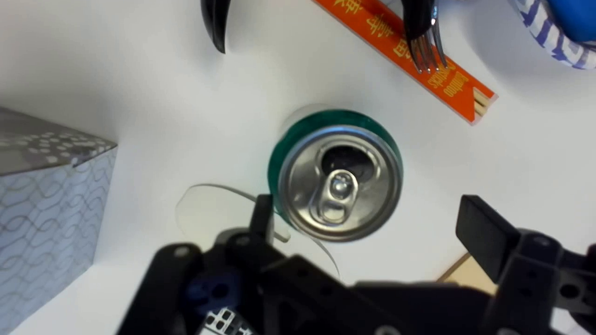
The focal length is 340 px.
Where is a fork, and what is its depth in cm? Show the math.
Location: (421, 21)
Edge pixels: (406, 38), (439, 32)
Apparent span = √((439 - 406)² + (38 - 32)²) = 34 px
True span ≈ 2.5 cm
Depth = focal length × true span / apparent span = 340 × 2.5 / 34 = 25.0 cm
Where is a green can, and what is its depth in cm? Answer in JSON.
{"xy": [336, 168], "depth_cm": 19.8}
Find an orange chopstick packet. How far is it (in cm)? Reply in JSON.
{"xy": [365, 15], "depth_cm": 25.1}
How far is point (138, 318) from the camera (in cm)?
8.2
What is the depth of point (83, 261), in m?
0.268
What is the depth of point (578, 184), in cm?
28.7
